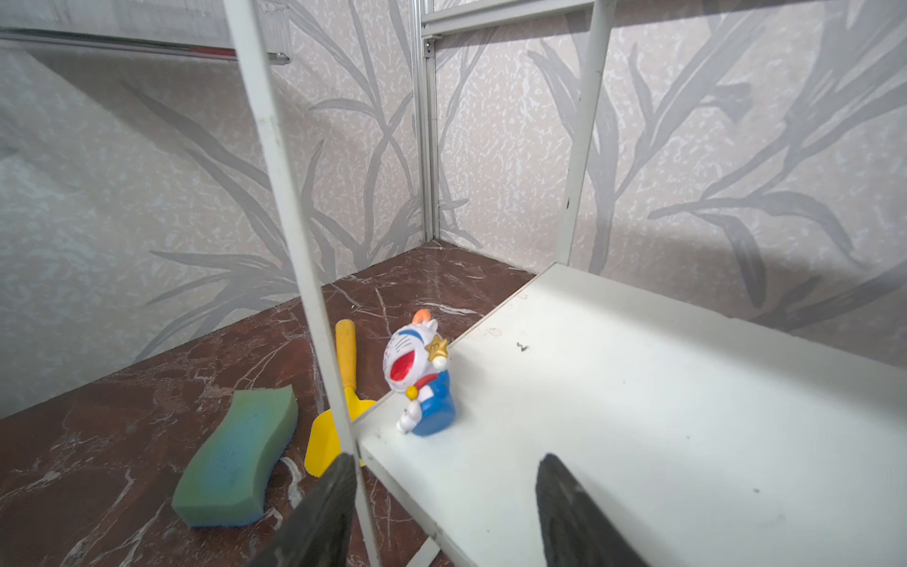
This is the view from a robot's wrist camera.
(1) After a quarter turn to the left, which edge would the green sponge be closer to, the bottom or top?
Solution: bottom
(2) If the image were flipped top-to-bottom, would the white-blue figurine lie to the left or right of the green sponge?
Solution: right
